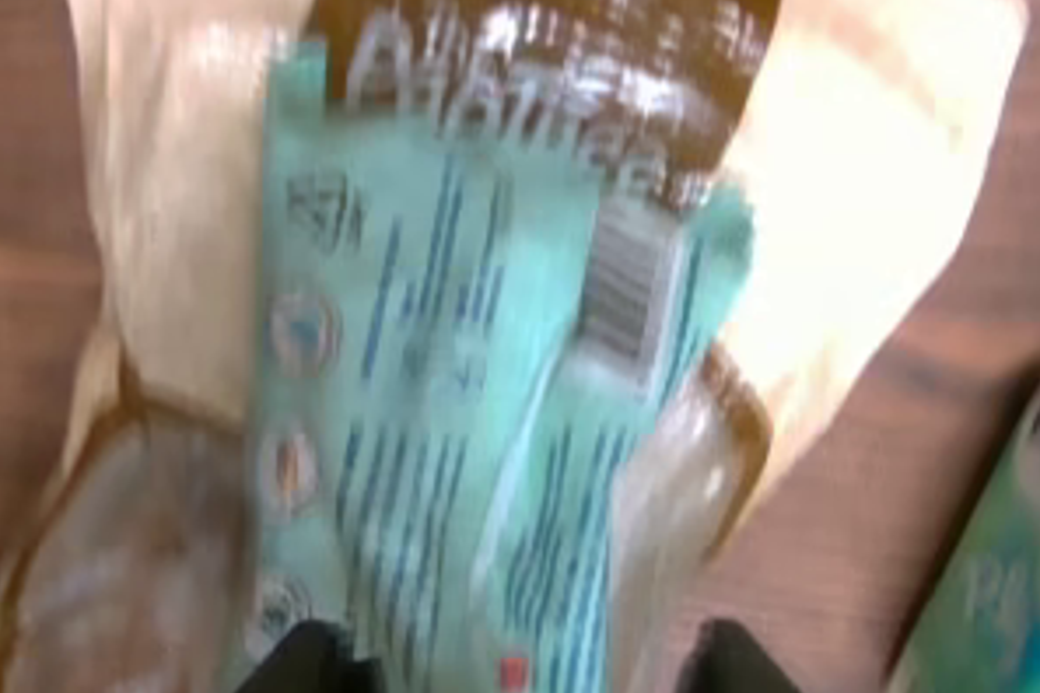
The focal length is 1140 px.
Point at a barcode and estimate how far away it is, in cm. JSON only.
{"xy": [621, 316], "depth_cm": 16.5}
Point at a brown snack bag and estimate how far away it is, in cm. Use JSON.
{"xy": [670, 22], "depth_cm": 18.0}
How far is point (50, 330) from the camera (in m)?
0.207
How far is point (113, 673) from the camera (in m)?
0.184
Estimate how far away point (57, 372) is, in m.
0.208
